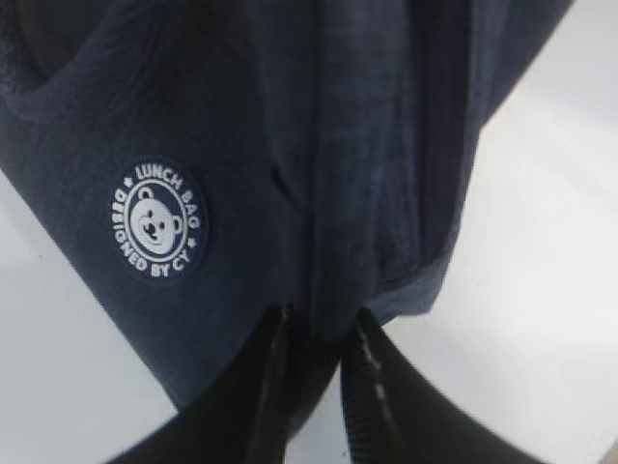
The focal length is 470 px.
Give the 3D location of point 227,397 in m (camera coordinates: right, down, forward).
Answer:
(-0.013, 0.030, 0.078)

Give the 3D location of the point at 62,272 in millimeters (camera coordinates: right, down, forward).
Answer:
(-133, 30, 258)

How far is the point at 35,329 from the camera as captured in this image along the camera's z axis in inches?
9.70

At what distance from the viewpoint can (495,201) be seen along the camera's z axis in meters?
0.294

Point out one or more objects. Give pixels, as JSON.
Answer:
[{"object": "round white bear badge", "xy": [159, 220]}]

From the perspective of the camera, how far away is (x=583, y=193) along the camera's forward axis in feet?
0.984

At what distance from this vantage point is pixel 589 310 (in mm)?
273

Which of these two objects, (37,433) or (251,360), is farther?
(37,433)

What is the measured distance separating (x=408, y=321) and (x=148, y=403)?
0.467ft

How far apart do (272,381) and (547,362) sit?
0.228 metres

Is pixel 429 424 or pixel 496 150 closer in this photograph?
pixel 429 424

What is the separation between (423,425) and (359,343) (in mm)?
28

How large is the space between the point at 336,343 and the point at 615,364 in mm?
232

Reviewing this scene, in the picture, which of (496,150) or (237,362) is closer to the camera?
(237,362)

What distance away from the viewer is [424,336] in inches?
10.25

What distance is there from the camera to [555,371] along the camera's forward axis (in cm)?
25.9

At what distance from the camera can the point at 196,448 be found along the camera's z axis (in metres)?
0.064

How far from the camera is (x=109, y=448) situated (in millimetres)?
232
